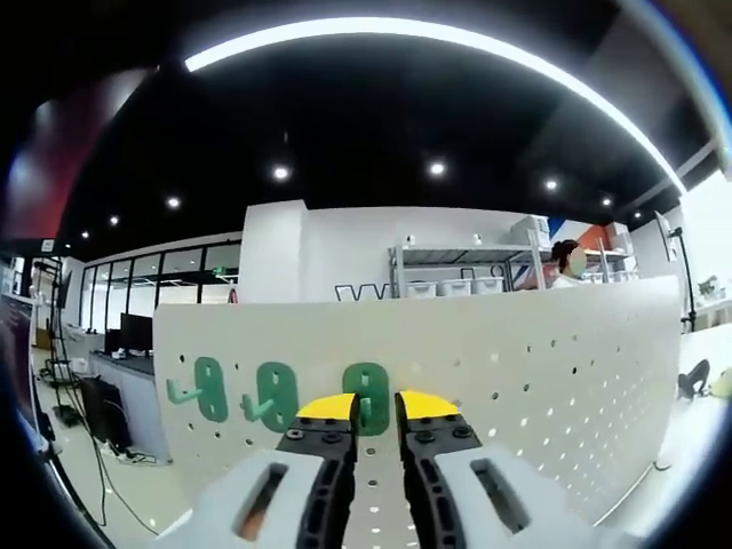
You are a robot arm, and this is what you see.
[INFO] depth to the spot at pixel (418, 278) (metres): 2.642
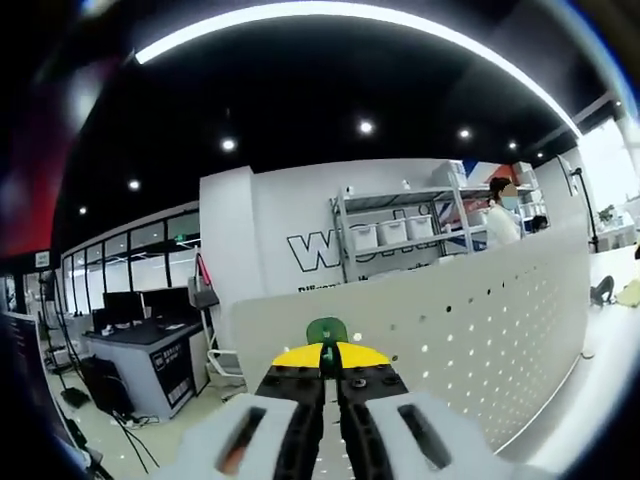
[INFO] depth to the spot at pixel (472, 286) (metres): 0.146
